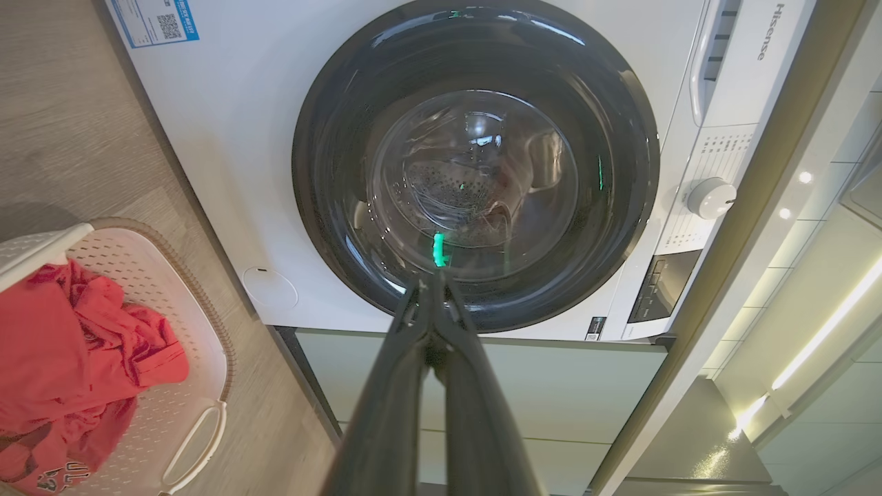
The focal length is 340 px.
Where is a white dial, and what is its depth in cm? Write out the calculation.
Position in the image: (710, 197)
Edge pixels: (699, 215), (722, 179)
Span in pixels = √((722 - 699)² + (215 - 179)²) = 43 px
True span ≈ 5.0 cm
Depth = focal length · true span / span in pixels = 340 · 5.0 / 43 = 39.5 cm
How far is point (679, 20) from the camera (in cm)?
32.3
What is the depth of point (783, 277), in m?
1.07
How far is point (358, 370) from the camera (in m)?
0.79
